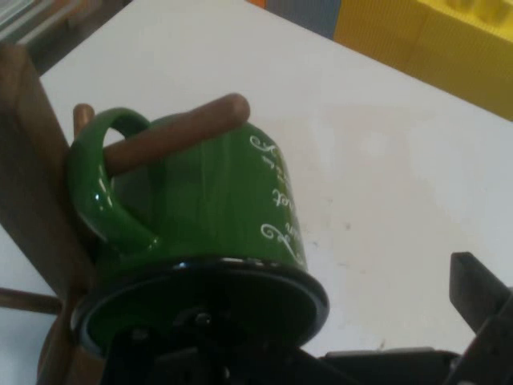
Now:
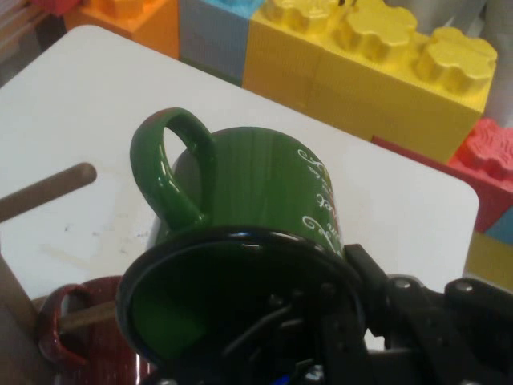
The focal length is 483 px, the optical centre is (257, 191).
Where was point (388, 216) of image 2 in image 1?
out of view
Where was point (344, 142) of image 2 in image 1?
[464, 111]
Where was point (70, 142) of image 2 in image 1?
[158, 97]
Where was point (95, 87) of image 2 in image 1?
[185, 38]
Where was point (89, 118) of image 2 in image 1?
[178, 72]
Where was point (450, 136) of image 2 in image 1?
out of view
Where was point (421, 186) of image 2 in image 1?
out of view
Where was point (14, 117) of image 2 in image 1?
[101, 67]
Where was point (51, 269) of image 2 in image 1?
hidden
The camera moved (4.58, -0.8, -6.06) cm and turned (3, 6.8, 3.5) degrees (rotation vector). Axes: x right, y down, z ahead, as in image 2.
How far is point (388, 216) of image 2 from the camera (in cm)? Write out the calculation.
Same point in image 1: out of view, so can't triangulate
Estimated depth ≈ 56.9 cm
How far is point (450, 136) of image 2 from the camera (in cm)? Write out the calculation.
Same point in image 1: out of view, so can't triangulate
Estimated depth ≈ 93.8 cm
